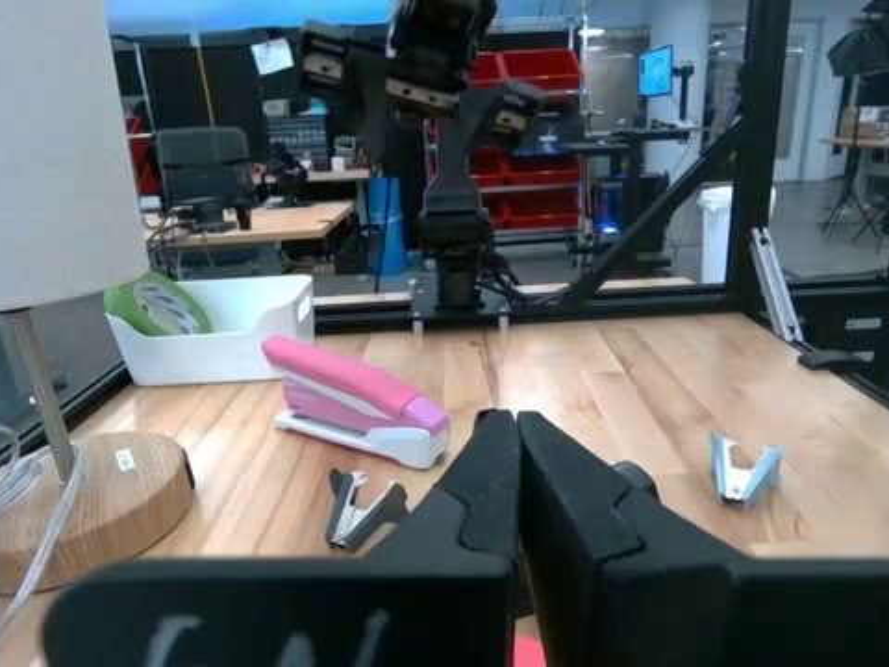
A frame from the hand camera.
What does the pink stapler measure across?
~6.7 cm

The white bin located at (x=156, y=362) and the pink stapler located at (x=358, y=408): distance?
~28.0 cm

